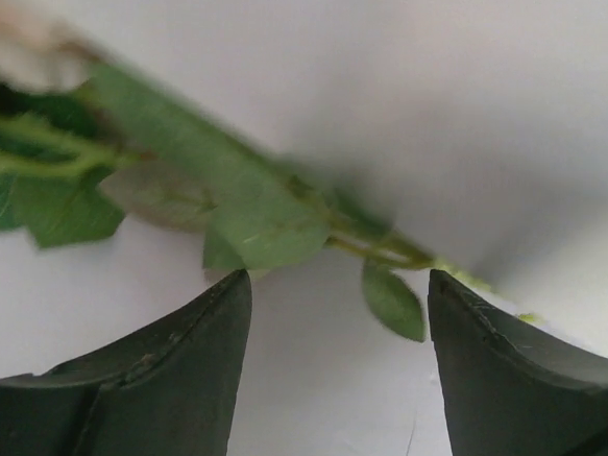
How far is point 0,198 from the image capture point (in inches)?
5.53

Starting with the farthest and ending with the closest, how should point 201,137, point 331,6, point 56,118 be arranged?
point 56,118 → point 201,137 → point 331,6

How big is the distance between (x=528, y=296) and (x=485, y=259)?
0.61 inches

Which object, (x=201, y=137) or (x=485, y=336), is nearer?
(x=485, y=336)

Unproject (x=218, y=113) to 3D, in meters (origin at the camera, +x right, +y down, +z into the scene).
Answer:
(-0.018, -0.024, 0.096)

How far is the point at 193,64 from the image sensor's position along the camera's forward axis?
8.6 centimetres

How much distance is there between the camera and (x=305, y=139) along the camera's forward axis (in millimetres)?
89

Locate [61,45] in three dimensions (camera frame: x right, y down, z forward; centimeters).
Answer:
(-5.9, -4.4, 11.3)

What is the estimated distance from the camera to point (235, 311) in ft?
0.414

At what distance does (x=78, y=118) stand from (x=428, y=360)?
0.128 meters

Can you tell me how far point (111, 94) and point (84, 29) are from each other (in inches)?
0.77

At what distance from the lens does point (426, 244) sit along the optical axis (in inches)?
3.97

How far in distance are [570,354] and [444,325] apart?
0.047 metres

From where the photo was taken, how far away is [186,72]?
0.292 ft

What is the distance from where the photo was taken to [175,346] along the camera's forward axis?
86 mm

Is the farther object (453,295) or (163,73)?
(453,295)

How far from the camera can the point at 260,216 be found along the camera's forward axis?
117 millimetres

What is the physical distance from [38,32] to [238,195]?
2.36 inches

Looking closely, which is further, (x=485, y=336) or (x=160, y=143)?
(x=160, y=143)

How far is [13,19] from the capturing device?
0.356ft

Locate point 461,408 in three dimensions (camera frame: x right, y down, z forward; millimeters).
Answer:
(38, 43, 104)

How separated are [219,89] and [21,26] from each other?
5.8 cm

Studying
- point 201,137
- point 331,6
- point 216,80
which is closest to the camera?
point 331,6
